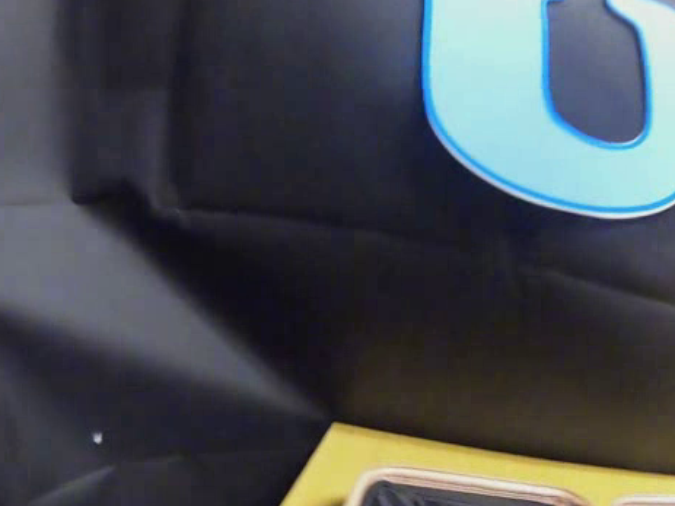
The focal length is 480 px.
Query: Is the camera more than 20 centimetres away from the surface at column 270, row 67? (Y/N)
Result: Y
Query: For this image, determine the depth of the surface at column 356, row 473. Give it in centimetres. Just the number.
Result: 47.1
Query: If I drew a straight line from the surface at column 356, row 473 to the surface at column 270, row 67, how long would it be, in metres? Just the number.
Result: 0.492
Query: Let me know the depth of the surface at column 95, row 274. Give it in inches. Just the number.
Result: 17.3
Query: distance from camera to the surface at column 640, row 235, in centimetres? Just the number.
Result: 37.3
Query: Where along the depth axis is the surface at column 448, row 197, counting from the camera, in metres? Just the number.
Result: 0.407
